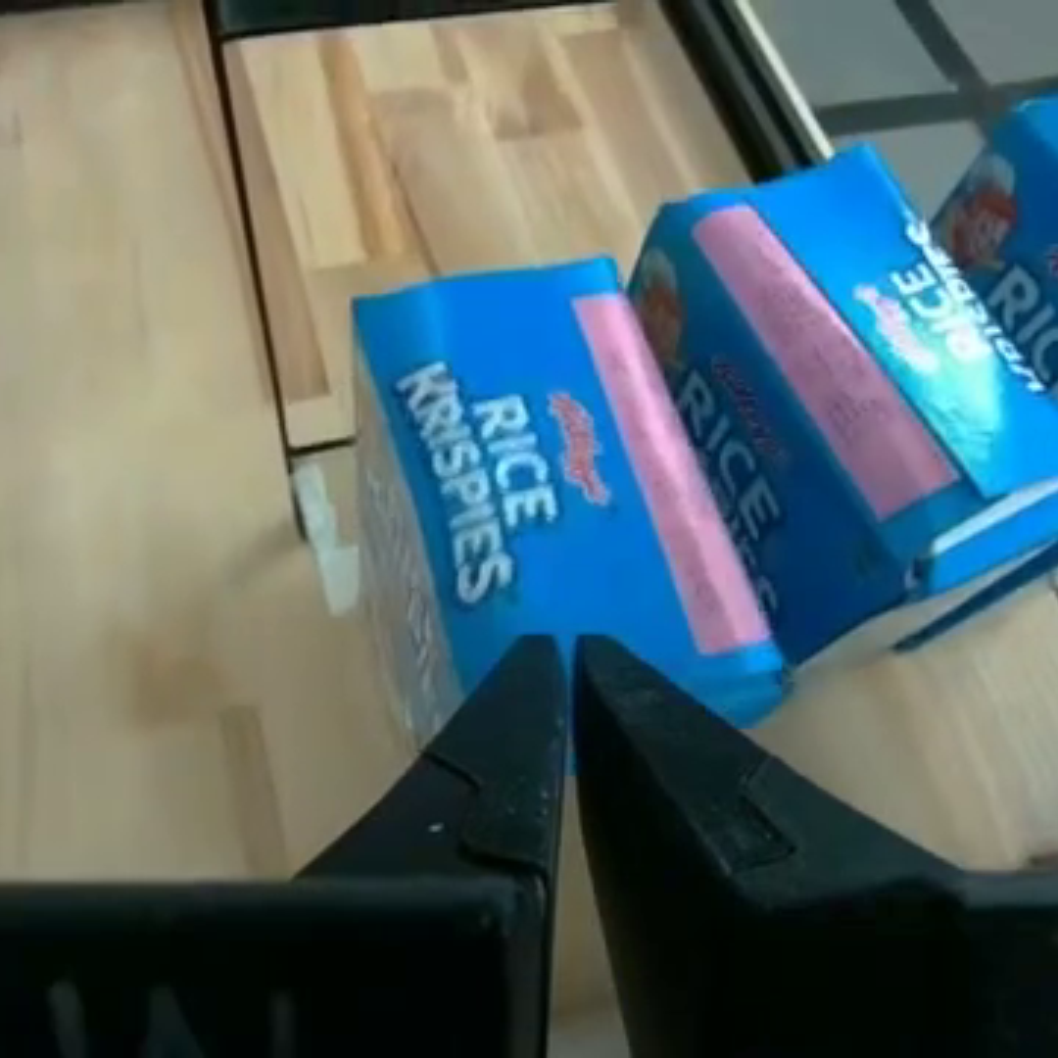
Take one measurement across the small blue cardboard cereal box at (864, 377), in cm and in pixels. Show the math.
Actual size ≈ 7.0 cm
Edge pixels: (779, 180), (957, 590)
Size in pixels = √((957 − 779)² + (590 − 180)²) = 447 px
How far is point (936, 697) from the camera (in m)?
0.25
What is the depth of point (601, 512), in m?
0.12
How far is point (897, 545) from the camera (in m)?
0.13
